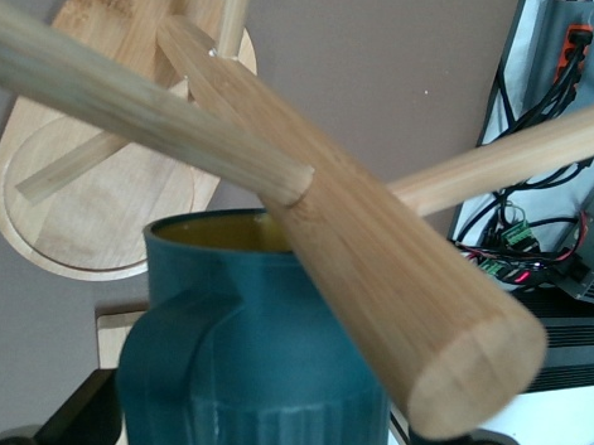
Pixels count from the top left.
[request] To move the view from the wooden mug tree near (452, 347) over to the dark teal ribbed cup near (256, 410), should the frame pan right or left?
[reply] left
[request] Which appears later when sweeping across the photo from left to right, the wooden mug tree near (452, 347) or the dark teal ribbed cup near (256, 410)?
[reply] the wooden mug tree
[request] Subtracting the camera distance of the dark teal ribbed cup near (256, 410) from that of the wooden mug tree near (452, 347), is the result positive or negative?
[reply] negative
